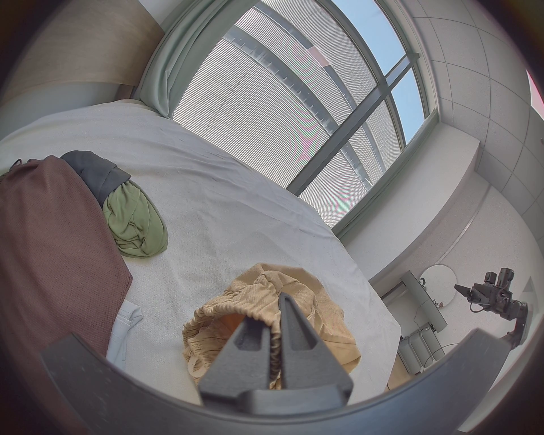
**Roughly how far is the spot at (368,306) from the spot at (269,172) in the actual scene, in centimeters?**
about 130.1 centimeters

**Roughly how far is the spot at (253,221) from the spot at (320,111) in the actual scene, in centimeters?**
about 129.0 centimeters

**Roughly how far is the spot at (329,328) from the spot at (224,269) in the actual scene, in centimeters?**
about 22.1 centimeters

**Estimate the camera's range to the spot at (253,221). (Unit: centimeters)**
about 49.5 centimeters

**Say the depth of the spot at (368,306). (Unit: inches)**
about 22.7 inches

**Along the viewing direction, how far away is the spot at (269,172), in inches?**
about 54.8 inches

